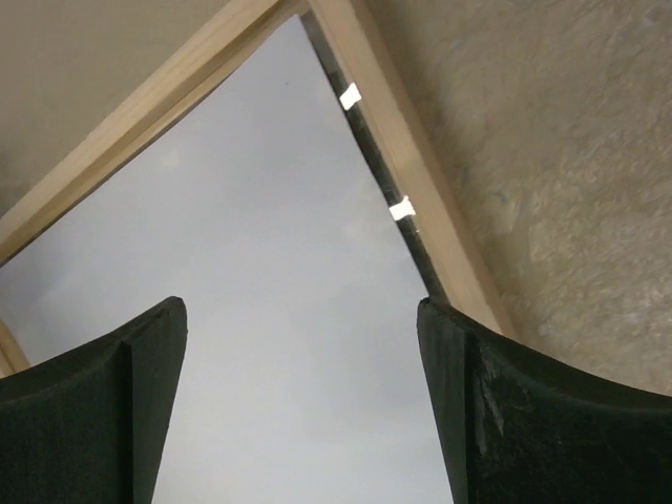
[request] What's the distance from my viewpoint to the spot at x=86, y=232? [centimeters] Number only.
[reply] 30.8
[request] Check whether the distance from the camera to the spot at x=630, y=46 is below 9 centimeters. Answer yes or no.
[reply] No
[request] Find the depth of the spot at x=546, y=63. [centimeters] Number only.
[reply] 17.2
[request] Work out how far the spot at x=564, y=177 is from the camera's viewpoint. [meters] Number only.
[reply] 0.180
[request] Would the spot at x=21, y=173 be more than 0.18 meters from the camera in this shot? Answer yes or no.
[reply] Yes
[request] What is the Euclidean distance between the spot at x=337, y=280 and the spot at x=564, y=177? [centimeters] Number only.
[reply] 11.2
